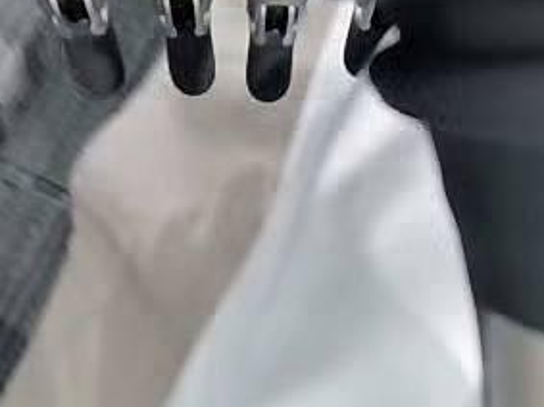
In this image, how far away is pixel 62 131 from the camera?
625mm

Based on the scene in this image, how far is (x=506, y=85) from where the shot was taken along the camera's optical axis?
0.057 metres

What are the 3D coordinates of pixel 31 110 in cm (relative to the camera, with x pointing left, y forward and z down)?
(26.5, 61.6, -10.2)

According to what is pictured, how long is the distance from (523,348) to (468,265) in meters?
0.011

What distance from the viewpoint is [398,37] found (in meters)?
0.067

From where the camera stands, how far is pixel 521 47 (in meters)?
0.056

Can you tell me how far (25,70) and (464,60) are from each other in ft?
2.106

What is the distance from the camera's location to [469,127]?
6.1 cm

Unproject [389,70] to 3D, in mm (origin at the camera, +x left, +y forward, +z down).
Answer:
(-13, 67, -15)

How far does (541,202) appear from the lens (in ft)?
0.202

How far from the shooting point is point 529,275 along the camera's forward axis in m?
0.067

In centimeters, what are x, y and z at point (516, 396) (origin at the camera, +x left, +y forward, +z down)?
(-3.0, 7.4, 2.3)

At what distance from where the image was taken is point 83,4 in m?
0.135

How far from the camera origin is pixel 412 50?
6.4cm
